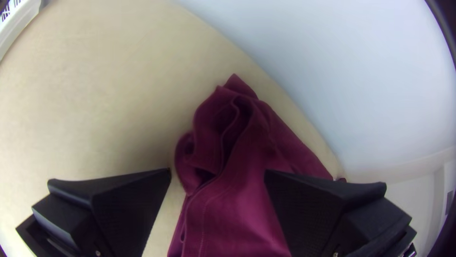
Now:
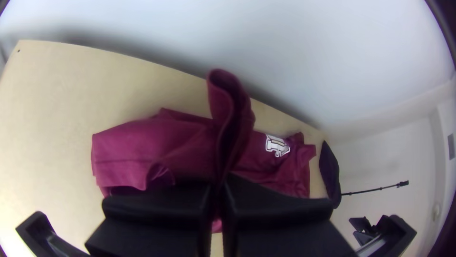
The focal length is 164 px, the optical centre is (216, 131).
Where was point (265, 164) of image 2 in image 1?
hidden
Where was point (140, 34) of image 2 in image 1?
[245, 39]
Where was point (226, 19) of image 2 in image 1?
[331, 61]
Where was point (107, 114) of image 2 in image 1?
hidden
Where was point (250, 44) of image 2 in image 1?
[335, 88]
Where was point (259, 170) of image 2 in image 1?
hidden
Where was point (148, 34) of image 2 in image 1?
[254, 42]
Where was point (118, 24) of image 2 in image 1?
[227, 18]
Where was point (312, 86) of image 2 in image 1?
[357, 134]
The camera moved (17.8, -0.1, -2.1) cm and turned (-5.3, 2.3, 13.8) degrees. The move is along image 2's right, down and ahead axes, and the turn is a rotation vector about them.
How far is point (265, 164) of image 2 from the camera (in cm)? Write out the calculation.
In image 1: hidden, so can't triangulate
Depth by eye ≈ 36.1 cm
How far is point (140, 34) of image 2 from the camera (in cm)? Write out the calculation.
In image 1: (245, 39)
Lens distortion: too large to triangulate
Depth by eye ≈ 30.6 cm
